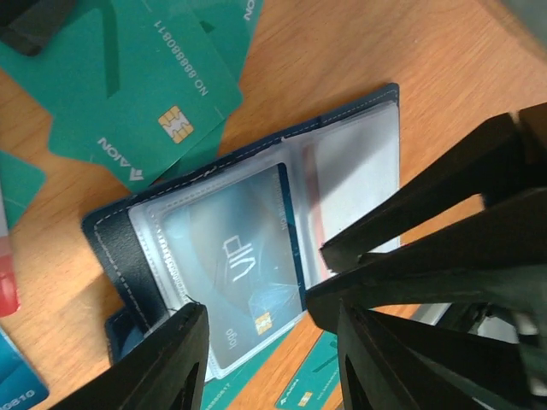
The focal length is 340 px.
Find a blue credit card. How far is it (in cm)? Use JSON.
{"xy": [232, 241], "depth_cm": 13.6}
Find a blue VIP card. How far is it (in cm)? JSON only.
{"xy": [23, 390], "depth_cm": 11.4}
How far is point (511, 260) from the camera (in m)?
0.064
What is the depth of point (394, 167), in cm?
18.4
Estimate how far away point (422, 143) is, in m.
0.207
